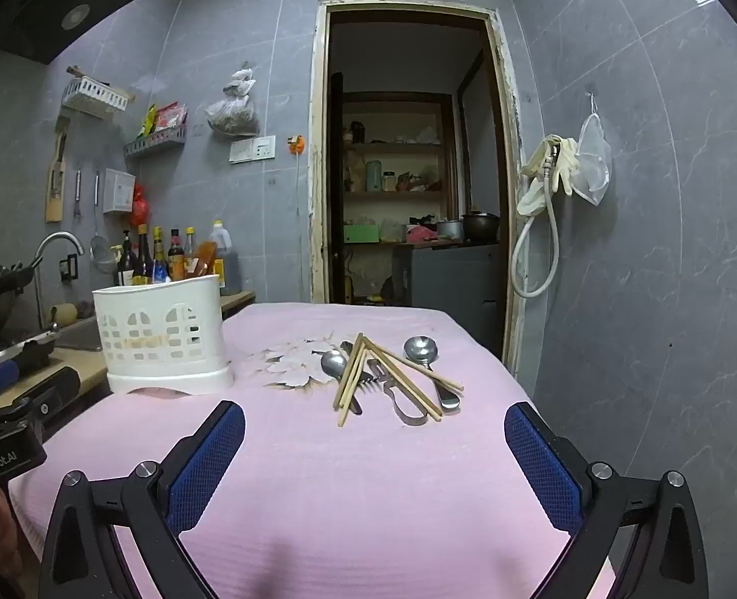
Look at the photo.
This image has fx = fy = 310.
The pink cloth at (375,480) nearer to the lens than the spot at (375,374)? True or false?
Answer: True
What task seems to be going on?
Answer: The gripper seems to be about to sort the chopsticks and other utensils into the white holder.
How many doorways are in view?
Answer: One doorway
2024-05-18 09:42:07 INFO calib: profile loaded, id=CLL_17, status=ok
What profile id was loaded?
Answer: The loaded profile id was CLL_17.
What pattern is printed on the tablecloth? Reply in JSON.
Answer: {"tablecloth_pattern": "floral"}
